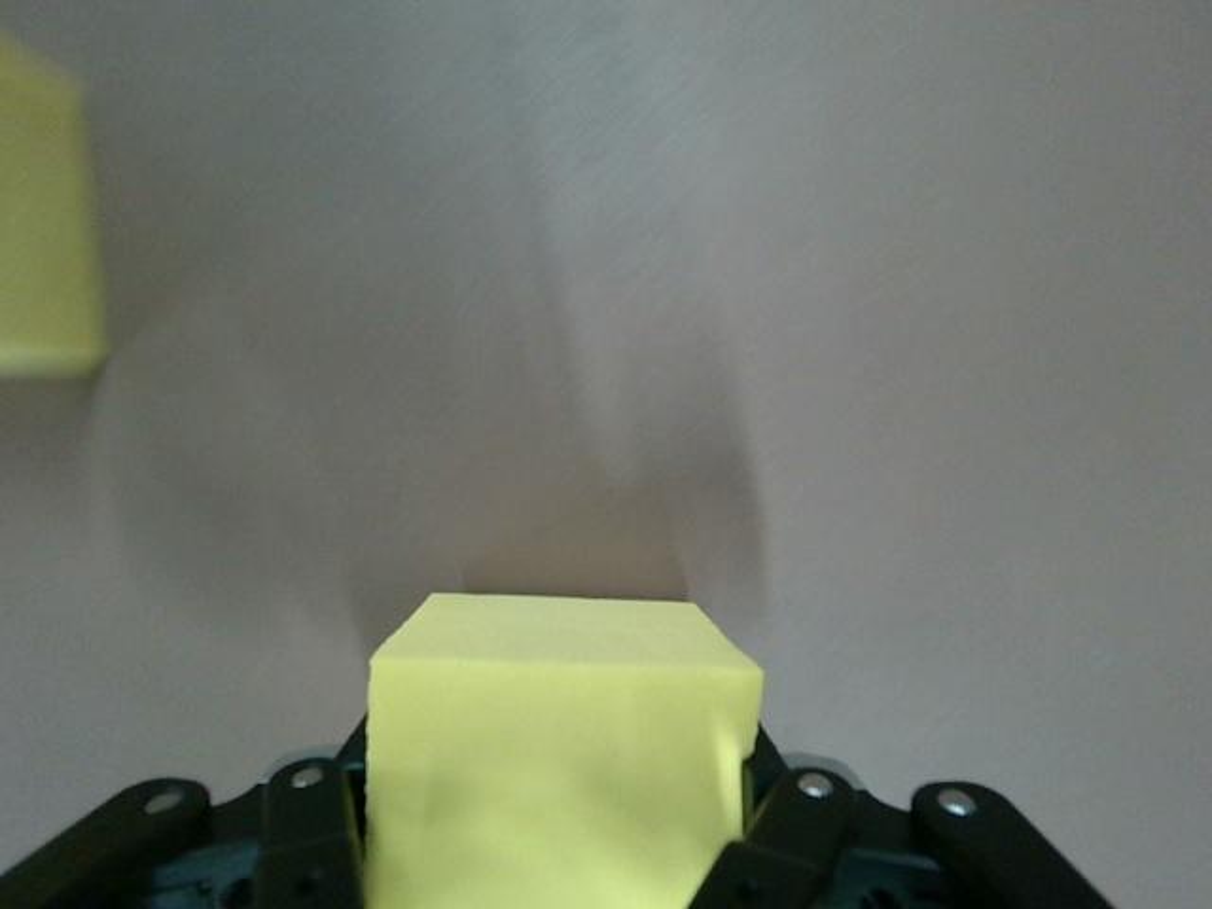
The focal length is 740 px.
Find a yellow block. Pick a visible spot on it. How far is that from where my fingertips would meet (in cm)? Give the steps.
Where the fingertips would meet: at (565, 740), depth ≈ 16.4 cm
Yellow block: at (557, 743), depth ≈ 10.9 cm
Ahead = object depth − fingertip depth = 10.9 − 16.4 = -5.5 cm
Right of the fingertips ≈ 0.2 cm
Down from the fingertips ≈ -2.0 cm
Total distance = √(ahead² + right² + down²) = √((-5.5)² + 0.2² + (-2.0)²) = 5.9 cm
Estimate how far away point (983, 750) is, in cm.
18.5
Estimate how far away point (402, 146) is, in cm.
17.0
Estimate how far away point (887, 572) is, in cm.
18.1
